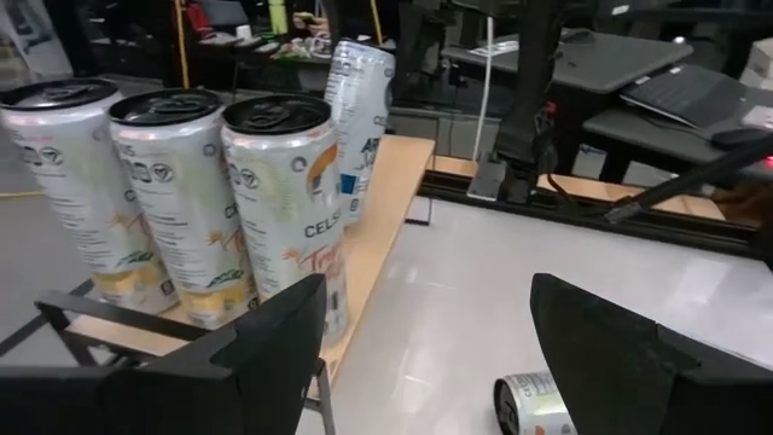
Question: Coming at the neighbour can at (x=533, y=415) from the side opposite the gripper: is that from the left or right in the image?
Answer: Right.

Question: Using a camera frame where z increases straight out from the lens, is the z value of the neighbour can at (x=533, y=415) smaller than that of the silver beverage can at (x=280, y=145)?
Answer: No.

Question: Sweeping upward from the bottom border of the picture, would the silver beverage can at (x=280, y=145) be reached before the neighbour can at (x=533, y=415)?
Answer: No.

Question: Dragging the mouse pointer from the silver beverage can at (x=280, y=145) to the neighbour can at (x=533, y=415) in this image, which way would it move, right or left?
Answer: Right.

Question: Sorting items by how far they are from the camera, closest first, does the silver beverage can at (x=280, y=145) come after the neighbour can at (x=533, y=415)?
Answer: No.

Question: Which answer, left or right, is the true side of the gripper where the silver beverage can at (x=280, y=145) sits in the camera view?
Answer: Left.

